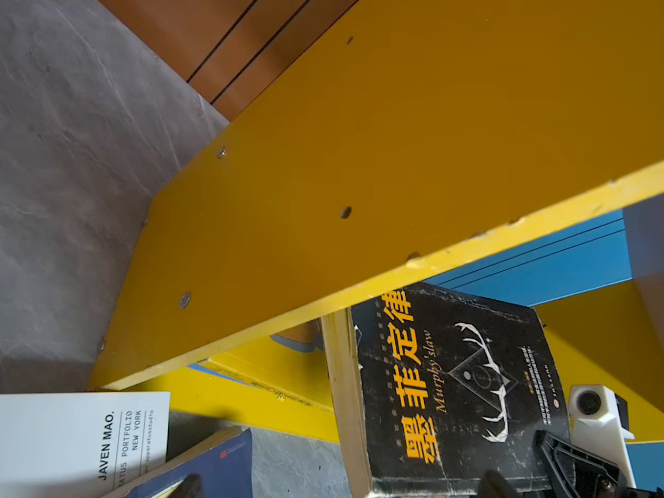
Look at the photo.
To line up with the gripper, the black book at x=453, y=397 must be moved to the left in this image.
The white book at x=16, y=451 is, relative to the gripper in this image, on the left.
